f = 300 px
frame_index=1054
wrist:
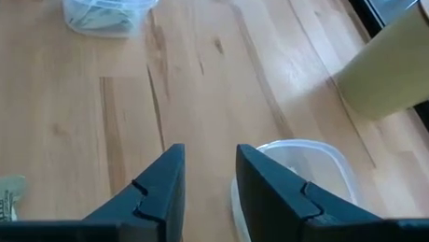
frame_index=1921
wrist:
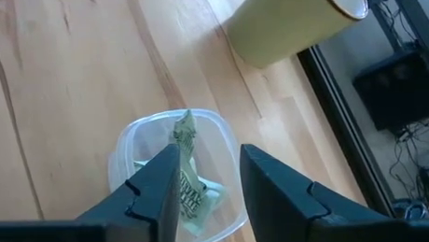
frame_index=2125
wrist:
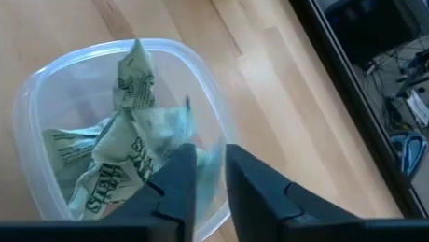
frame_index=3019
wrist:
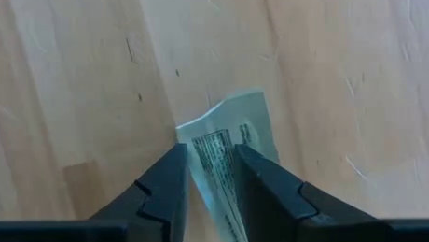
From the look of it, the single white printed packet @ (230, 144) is 109 millimetres from the camera.
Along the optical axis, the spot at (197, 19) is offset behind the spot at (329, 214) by 41 millimetres.
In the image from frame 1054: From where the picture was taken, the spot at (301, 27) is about 410 millimetres away.
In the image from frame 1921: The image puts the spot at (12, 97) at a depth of 187 millimetres.
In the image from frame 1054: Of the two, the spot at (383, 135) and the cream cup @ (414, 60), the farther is the spot at (383, 135).
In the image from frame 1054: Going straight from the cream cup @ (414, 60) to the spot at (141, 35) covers 263 millimetres.
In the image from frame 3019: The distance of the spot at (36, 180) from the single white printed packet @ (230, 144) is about 69 millimetres.
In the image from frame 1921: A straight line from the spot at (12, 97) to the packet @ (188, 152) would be 121 millimetres long.
